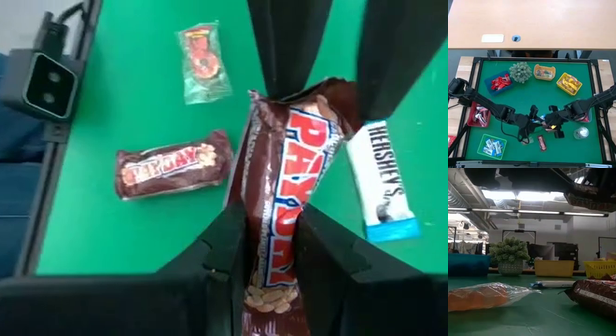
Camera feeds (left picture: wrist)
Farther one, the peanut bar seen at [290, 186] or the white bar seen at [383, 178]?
white bar
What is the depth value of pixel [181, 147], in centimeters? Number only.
23.3
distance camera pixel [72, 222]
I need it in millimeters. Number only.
262
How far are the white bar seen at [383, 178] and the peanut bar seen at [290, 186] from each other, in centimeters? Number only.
15.5
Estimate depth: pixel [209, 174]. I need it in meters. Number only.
0.224
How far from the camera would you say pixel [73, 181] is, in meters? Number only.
0.269
